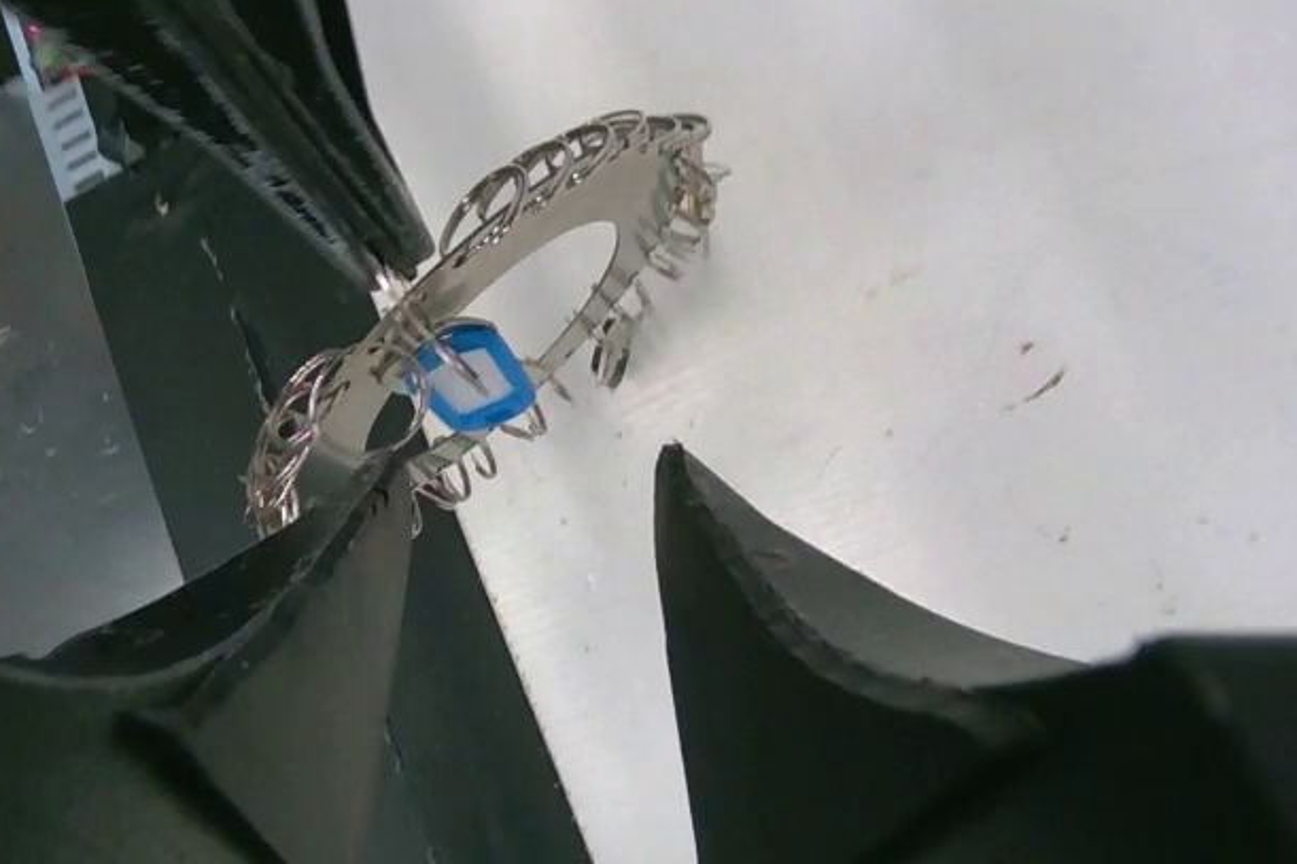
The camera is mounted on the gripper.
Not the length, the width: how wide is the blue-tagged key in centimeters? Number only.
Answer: 2.2
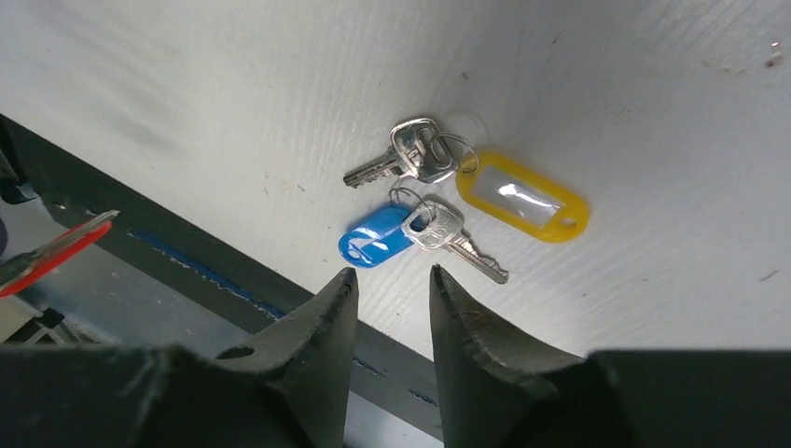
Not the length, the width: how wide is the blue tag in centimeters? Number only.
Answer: 2.2
